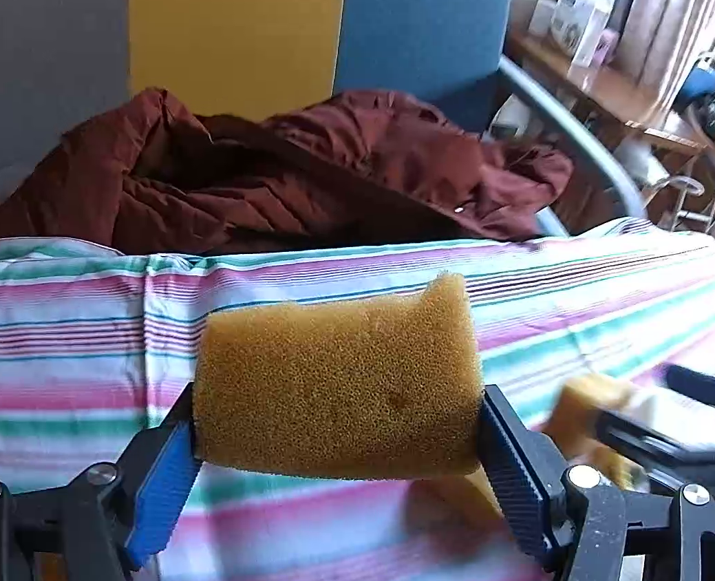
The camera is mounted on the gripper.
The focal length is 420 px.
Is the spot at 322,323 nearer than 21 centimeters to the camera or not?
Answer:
Yes
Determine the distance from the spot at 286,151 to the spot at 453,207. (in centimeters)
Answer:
19.6 centimeters
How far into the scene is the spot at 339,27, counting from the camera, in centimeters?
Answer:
65.1 centimeters
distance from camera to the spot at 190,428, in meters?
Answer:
0.098 meters
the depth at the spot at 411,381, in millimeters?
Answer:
102 millimeters
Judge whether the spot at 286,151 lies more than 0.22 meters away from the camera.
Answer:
Yes
